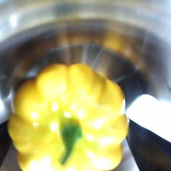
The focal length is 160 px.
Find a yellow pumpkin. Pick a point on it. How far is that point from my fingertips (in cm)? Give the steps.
Where the fingertips would meet: pixel (70, 123), depth ≈ 12.3 cm
Yellow pumpkin: pixel (70, 107), depth ≈ 8.5 cm
Forward = object depth - fingertip depth = 8.5 - 12.3 = -3.8 cm
Right of the fingertips ≈ -0.1 cm
Down from the fingertips ≈ -1.8 cm
Straight-line distance = sqrt(forward^2 + right^2 + down^2) = sqrt((-3.8)^2 + (-0.1)^2 + (-1.8)^2) = 4.2 cm
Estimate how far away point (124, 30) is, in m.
0.14
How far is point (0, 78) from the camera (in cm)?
14.5
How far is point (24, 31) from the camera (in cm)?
13.7
